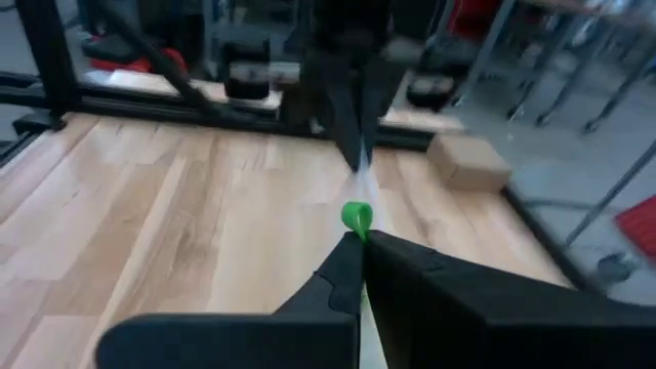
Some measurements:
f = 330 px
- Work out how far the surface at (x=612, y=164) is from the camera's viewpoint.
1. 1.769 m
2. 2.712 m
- 2. 2.712 m
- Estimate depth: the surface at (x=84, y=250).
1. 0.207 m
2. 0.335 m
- 2. 0.335 m
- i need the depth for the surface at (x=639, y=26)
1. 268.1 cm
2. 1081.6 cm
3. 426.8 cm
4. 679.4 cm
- 1. 268.1 cm
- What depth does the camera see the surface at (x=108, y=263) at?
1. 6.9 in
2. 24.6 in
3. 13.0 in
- 3. 13.0 in
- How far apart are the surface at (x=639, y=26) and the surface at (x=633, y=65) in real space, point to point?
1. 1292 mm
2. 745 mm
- 1. 1292 mm
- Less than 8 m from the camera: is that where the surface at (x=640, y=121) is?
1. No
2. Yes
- 2. Yes
